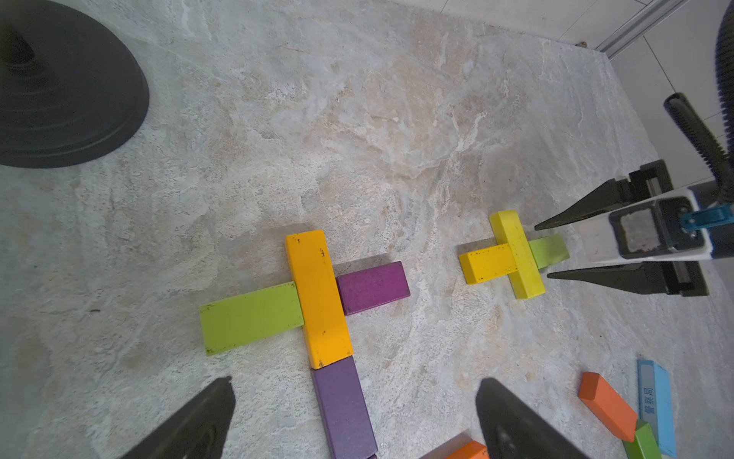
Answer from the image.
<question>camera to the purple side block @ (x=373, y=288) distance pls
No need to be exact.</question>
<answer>20 cm</answer>
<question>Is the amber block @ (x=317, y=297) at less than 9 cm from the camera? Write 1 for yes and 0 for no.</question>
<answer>0</answer>
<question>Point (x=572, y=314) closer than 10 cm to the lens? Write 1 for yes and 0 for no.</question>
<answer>0</answer>
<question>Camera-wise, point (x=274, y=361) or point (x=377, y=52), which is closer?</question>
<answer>point (x=274, y=361)</answer>
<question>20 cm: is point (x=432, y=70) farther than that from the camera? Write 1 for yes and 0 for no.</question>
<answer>1</answer>
